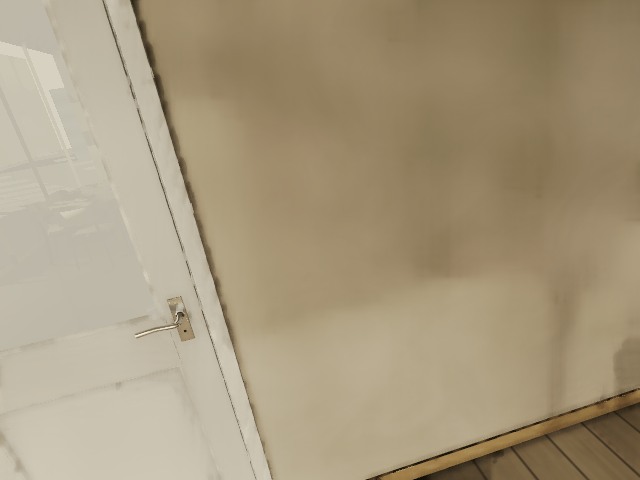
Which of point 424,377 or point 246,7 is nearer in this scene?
point 246,7

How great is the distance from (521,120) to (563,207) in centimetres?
36.7

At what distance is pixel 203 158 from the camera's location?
0.99m

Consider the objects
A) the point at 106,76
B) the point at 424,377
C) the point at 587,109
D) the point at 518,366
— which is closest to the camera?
the point at 106,76

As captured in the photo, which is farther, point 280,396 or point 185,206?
point 280,396

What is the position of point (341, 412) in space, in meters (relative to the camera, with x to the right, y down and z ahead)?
(0.079, 0.635, 1.391)

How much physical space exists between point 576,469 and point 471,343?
2.373 feet

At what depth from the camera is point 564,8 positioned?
1.06 metres

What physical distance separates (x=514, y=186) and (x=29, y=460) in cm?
176.7

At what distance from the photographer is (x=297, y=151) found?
1.03 meters

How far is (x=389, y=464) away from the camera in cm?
154.5

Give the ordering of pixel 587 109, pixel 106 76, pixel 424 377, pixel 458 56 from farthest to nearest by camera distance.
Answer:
pixel 424 377, pixel 587 109, pixel 458 56, pixel 106 76

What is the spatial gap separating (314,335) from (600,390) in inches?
54.67

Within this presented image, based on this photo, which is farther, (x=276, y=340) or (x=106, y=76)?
(x=276, y=340)

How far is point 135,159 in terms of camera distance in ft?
3.13

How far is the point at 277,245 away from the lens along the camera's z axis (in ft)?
3.65

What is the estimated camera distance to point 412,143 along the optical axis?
3.606ft

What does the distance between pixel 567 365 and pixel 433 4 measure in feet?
4.86

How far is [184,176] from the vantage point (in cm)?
99.1

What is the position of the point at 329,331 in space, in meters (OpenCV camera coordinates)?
(0.032, 0.305, 1.258)

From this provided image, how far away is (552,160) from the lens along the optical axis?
1.22m

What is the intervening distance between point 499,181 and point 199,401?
1206mm

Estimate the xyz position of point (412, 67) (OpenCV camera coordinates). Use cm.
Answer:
(25.1, -46.8, 102.6)
